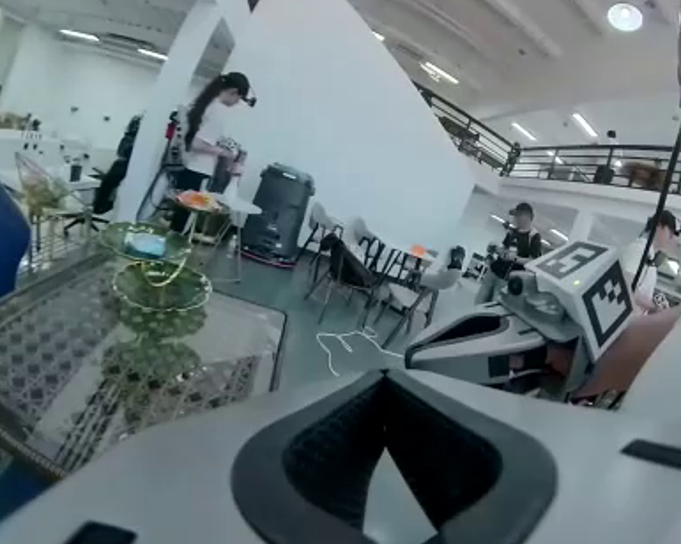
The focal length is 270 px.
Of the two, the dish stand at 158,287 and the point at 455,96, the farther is the point at 455,96.
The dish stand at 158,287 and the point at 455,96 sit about 22 ft from each other.
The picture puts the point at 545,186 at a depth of 13 ft.
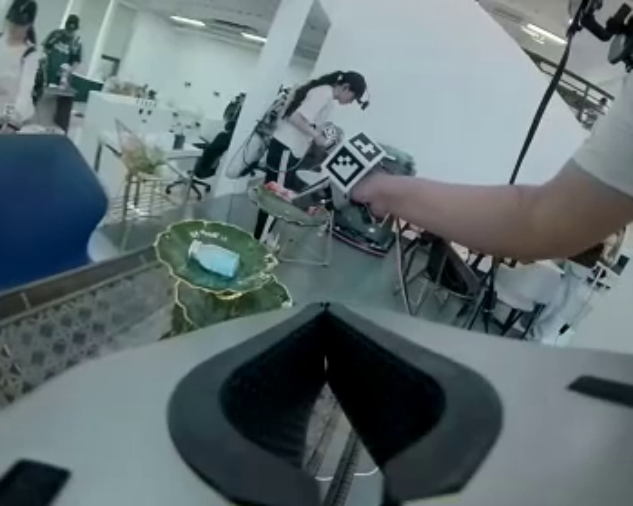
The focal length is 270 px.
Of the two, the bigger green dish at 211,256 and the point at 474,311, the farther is the point at 474,311.
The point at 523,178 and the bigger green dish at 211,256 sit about 12 ft from each other.
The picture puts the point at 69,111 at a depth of 8 ft.
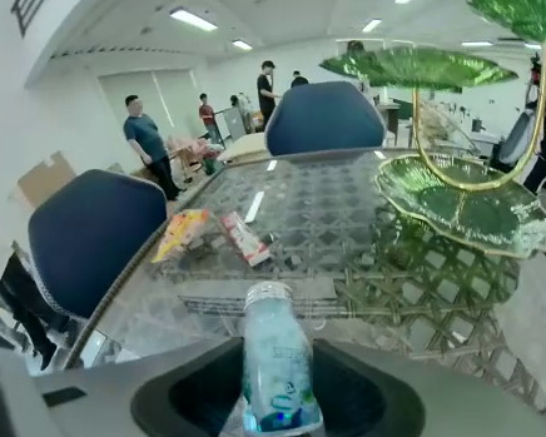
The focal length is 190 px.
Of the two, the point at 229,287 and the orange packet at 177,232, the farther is the orange packet at 177,232.
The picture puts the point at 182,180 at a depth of 13 ft.
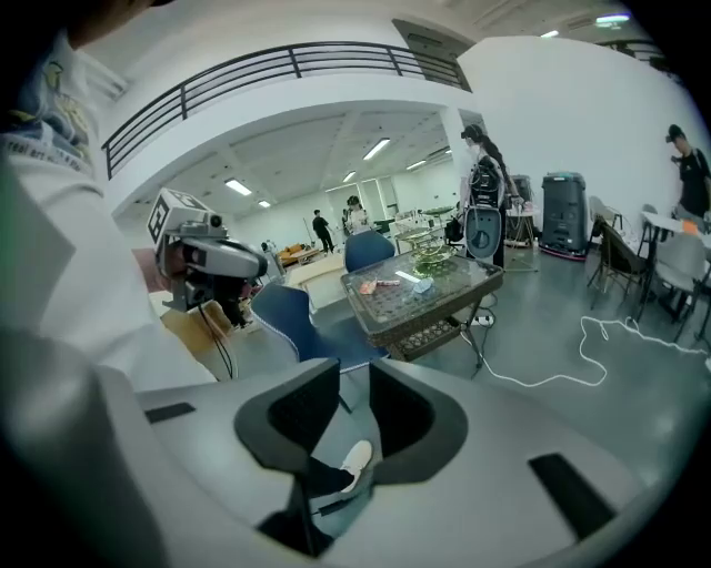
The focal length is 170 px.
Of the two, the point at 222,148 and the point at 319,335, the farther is the point at 222,148.
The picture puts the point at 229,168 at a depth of 7 ft.
